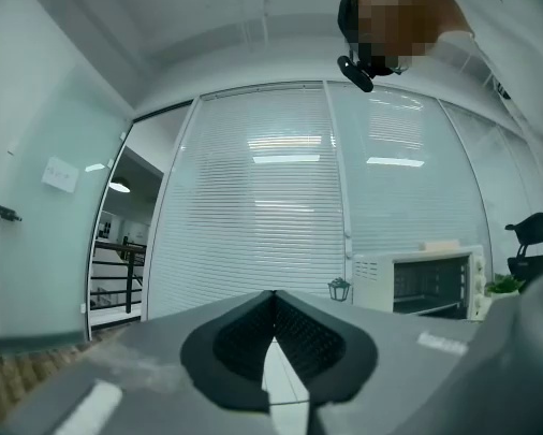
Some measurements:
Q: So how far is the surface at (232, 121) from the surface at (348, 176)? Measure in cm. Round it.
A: ~83 cm.
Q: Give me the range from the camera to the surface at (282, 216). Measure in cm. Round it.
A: ~79 cm.
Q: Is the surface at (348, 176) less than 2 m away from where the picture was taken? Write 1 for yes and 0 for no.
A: 1
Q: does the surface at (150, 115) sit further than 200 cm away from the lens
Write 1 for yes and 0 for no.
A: 0
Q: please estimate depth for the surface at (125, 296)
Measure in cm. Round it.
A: ~138 cm.
